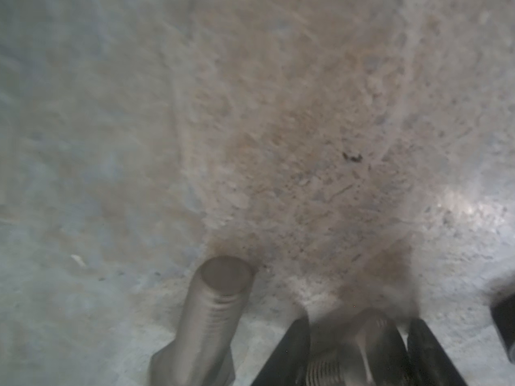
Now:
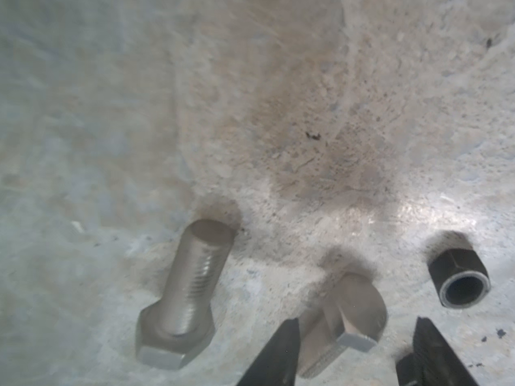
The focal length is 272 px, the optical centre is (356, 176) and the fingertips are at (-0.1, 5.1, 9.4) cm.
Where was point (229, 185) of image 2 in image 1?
[246, 216]
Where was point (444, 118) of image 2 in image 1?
out of view
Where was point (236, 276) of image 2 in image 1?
[258, 314]
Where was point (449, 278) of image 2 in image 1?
out of view
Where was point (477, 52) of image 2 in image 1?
out of view
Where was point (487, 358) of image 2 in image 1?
out of view
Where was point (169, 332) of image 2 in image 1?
out of view
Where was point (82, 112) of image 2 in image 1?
[66, 133]
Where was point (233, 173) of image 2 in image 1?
[251, 202]
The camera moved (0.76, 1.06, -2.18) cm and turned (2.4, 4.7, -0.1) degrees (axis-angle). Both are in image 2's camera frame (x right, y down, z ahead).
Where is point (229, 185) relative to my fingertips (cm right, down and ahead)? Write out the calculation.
Same point in image 1: (246, 216)
Lens distortion: small
Corrected for the turn = (246, 216) rotated by (-2.4, -4.7, 0.1) degrees = (218, 229)
Parallax in y = 229 − 185 = 44 px
Pixels from centre = 229 − 176 = 53 px
Depth = (focal length × move down − pixels from centre × move ahead) / parallax = (272 × 1.06 − 53 × (-2.18)) / 44 = (288.32 − (-115.54)) / 44 = 403.86 / 44 = 9.2 cm
Right of the camera = (x − centre x) × depth / focal length = (229 − 356) × 9.2 / 272 = -4.3 cm
Down from the camera = (y − centre y) × depth / focal length = (185 − 176) × 9.2 / 272 = 0.3 cm
From the fingertips = (right, down, depth) − fingertips = (-4.3, 0.3, 9.2) − (-0.1, 5.1, 9.4) = (-4.2, -4.8, -0.2) cm
Between the fingers? no
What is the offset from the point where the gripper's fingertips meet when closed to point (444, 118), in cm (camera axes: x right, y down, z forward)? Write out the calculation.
Same point in image 1: out of view, so can't triangulate
Estimated depth ≈ 8.8 cm
Right of the camera = (x − centre x) × depth / focal length = (444 − 356) × 8.8 / 272 = 2.8 cm
Down from the camera = (y − centre y) × depth / focal length = (118 − 176) × 8.8 / 272 = -1.9 cm
From the fingertips = (right, down, depth) − fingertips = (2.8, -1.9, 8.8) − (-0.1, 5.1, 9.4) = (2.9, -7.0, -0.6) cm
Between the fingers? no
